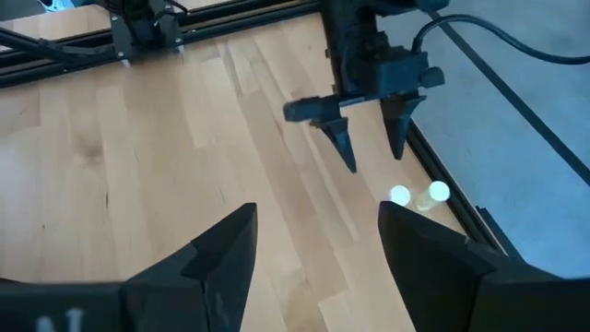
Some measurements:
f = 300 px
Input: If this photo were rotated 90 degrees counterclockwise, would the bottle near (x=435, y=196) end up nearer the top or bottom?
Output: top
Input: Would the horizontal pixel coordinate of the centre be larger than that of the white cap near (x=400, y=189)?
Output: no
Input: Which side of the photo is the white cap near (x=400, y=189) on, left or right?
Output: right
